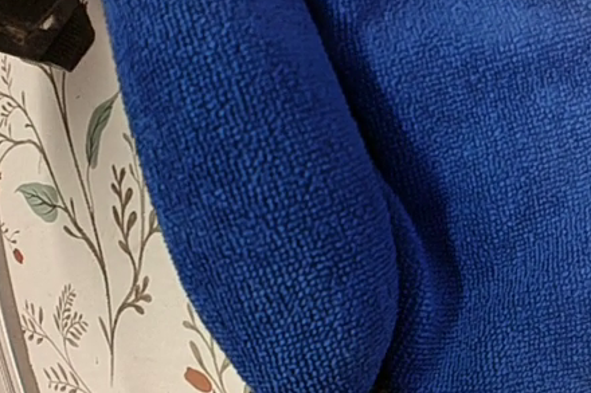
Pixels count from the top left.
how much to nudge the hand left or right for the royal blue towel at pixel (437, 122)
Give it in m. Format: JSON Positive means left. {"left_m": -0.026}
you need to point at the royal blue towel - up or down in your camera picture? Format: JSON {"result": "up"}
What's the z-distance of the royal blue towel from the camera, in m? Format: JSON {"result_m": 0.096}
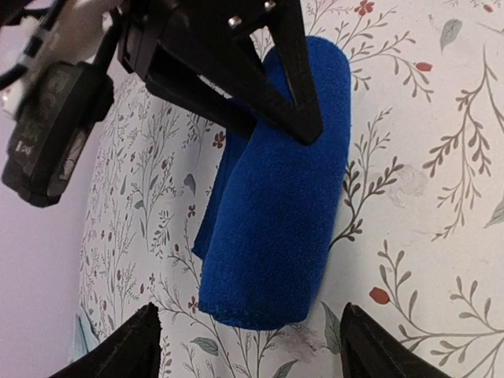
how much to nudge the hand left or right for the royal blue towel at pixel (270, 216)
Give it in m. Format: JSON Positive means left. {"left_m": -0.008}
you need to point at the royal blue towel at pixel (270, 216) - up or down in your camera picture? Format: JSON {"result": "up"}
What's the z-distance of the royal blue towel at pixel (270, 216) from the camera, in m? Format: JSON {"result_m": 0.112}
